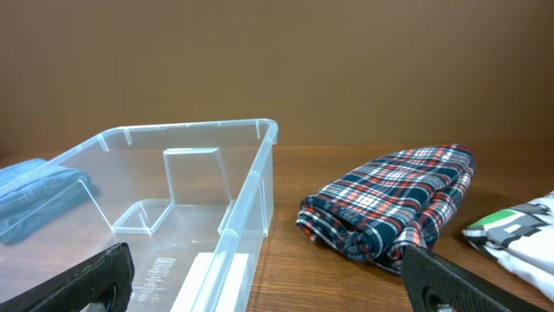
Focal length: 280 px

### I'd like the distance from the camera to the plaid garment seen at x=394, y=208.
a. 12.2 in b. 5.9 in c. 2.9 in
a. 12.2 in

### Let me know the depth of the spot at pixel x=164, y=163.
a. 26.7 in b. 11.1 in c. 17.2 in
c. 17.2 in

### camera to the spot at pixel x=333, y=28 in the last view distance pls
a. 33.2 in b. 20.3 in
b. 20.3 in

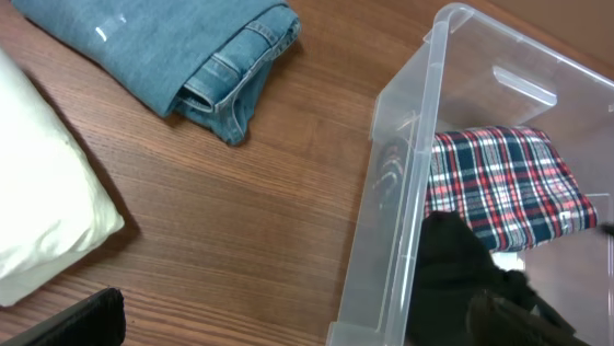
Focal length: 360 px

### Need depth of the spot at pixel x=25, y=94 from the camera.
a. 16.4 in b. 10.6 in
b. 10.6 in

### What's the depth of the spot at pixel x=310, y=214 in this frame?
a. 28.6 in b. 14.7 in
b. 14.7 in

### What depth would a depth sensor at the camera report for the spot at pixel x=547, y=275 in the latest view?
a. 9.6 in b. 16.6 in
b. 16.6 in

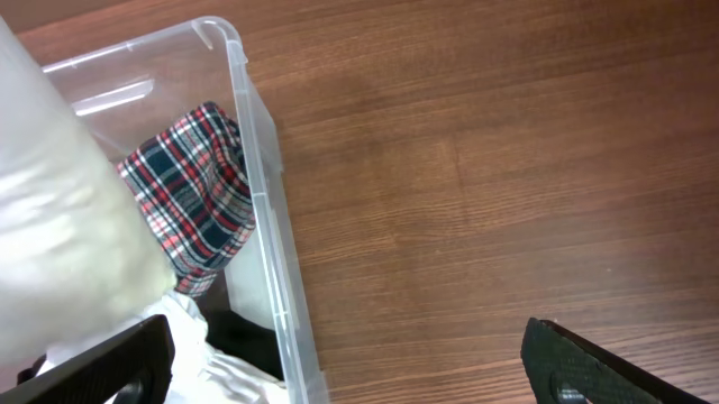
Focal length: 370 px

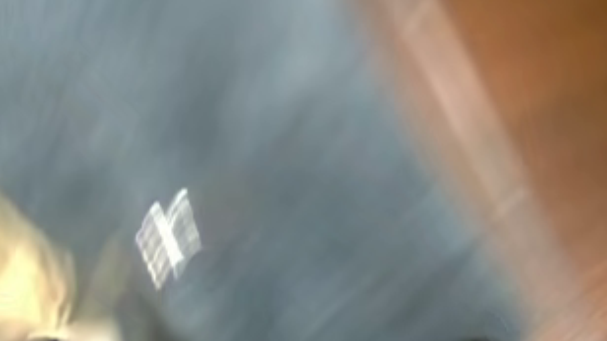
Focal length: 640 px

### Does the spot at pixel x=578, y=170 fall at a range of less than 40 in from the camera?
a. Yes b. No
a. Yes

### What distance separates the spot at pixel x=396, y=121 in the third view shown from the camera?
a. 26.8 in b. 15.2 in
b. 15.2 in

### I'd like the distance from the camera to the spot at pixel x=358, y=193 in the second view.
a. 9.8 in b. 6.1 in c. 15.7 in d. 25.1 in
c. 15.7 in

